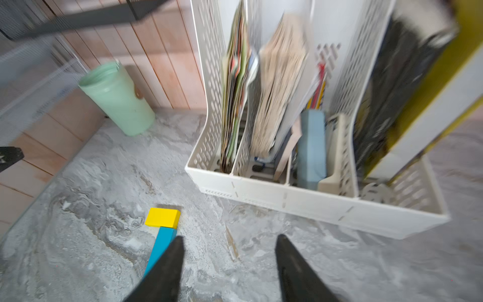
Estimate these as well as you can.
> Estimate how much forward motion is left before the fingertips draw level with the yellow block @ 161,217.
roughly 17.3 cm
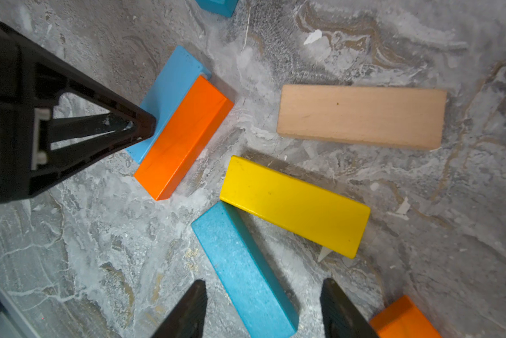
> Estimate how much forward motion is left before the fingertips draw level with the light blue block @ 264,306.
roughly 2.3 cm
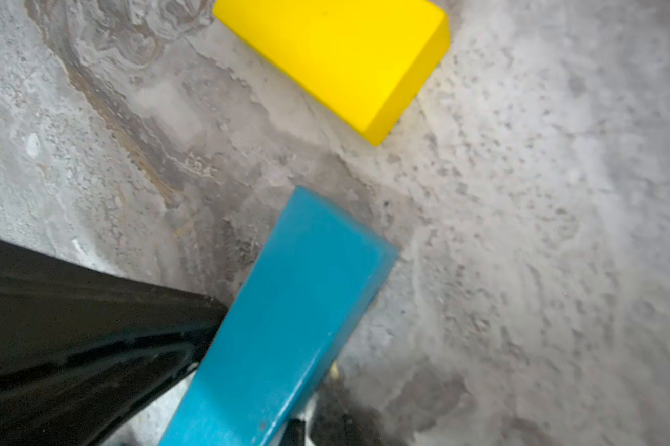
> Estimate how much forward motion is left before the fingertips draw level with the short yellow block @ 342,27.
roughly 3.2 cm
